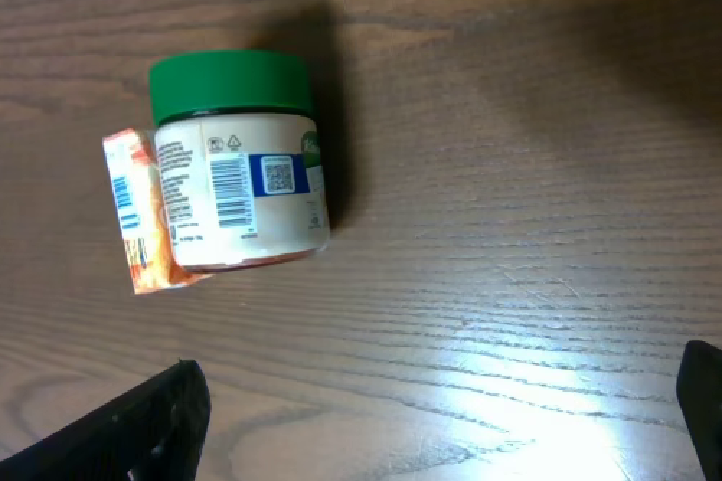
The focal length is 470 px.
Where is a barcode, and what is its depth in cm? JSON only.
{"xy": [228, 167], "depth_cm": 17.7}
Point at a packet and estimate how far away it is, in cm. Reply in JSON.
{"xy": [157, 274], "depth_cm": 21.1}
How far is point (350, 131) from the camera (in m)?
0.23
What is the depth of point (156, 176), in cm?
20.8
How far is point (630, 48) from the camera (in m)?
0.18
